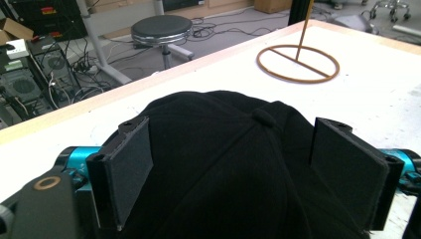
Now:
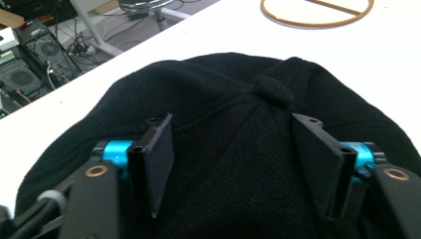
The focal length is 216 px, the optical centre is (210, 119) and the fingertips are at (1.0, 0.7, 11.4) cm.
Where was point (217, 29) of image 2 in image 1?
[221, 72]
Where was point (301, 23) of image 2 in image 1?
[286, 77]
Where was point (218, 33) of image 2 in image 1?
[221, 75]
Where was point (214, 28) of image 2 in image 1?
[219, 71]
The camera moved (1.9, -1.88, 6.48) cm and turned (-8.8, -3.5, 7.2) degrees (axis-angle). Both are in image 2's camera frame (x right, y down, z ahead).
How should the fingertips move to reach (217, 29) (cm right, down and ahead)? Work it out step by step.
In image 1: (221, 72)
Lens distortion: small, but the point shifts too little to triangulate reliably
Depth ≈ 32.7 cm
Right of the camera = (x − centre x) × depth ÷ focal length = (217 − 210) × 32.7 ÷ 216 = 1.1 cm
Down from the camera = (y − centre y) × depth ÷ focal length = (29 − 119) × 32.7 ÷ 216 = -13.6 cm
From the fingertips = (right, down, depth) − fingertips = (1.1, -13.6, 32.7) − (1.0, 0.7, 11.4) = (0.1, -14.3, 21.3) cm
Between the fingers? no
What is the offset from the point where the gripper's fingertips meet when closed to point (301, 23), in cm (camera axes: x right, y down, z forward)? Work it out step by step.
In image 1: (286, 77)
Lens distortion: small
Without the rotation = (286, 77) rotated by (8.8, 3.5, -7.2) degrees = (297, 29)
Disparity in y = 29 − 23 = 6 px, too small to triangulate
Depth ≈ 29.4 cm
Right of the camera = (x − centre x) × depth ÷ focal length = (301 − 210) × 29.4 ÷ 216 = 12.4 cm
Down from the camera = (y − centre y) × depth ÷ focal length = (23 − 119) × 29.4 ÷ 216 = -13.1 cm
From the fingertips = (right, down, depth) − fingertips = (12.4, -13.1, 29.4) − (1.0, 0.7, 11.4) = (11.4, -13.8, 18.0) cm
Between the fingers? no
